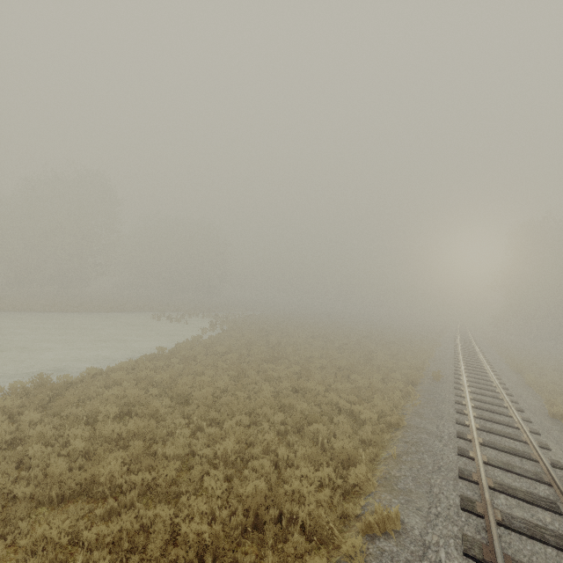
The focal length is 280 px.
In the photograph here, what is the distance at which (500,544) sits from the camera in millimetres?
4676

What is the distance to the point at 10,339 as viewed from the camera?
1838 centimetres

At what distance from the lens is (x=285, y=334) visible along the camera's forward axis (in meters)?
27.3

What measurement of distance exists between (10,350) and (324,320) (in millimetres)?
34553

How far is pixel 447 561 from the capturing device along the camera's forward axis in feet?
14.9

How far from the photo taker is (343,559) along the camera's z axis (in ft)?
14.9

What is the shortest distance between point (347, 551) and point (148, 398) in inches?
299

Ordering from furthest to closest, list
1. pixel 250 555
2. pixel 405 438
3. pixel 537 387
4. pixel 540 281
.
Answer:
1. pixel 540 281
2. pixel 537 387
3. pixel 405 438
4. pixel 250 555

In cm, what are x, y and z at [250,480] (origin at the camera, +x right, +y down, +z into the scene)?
(-72, 461, 652)

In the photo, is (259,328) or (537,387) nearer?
(537,387)

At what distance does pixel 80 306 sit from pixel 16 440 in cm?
2857

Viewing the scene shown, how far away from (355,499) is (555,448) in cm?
732

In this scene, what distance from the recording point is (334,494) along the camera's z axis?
21.3 ft

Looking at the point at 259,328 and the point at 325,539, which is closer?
the point at 325,539

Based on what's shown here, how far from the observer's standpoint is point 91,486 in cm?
581

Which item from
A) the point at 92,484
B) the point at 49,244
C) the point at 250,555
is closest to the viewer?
the point at 250,555

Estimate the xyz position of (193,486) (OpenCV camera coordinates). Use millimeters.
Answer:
(-1941, 4509, 6180)

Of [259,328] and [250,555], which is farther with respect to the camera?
[259,328]

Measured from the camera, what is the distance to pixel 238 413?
30.6ft

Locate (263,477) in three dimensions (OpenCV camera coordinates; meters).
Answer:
(-0.40, 4.35, 6.26)

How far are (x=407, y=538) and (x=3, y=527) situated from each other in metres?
7.19
